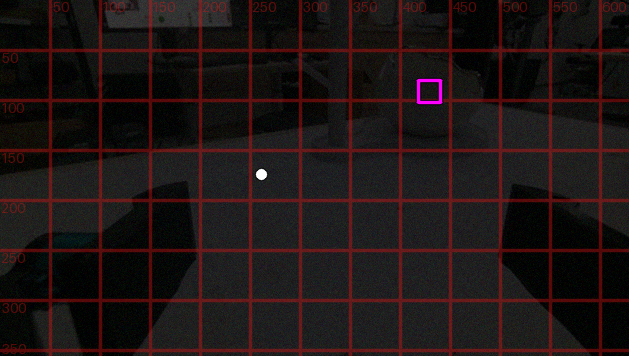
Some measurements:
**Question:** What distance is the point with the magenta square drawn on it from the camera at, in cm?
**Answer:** 37

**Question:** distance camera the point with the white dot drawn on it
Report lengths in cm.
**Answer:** 34

